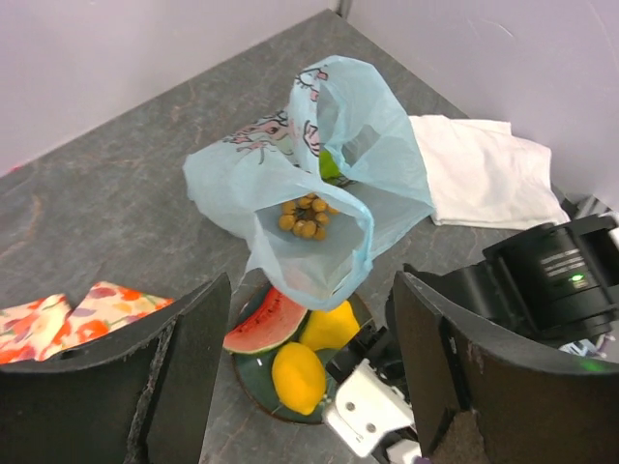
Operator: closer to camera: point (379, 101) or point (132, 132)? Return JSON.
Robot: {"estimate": "point (379, 101)"}
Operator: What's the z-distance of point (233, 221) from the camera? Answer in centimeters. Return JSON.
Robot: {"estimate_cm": 50}
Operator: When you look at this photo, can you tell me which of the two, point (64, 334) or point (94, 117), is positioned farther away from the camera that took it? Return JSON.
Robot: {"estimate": "point (94, 117)"}
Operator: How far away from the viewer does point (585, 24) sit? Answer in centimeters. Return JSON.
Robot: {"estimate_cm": 65}
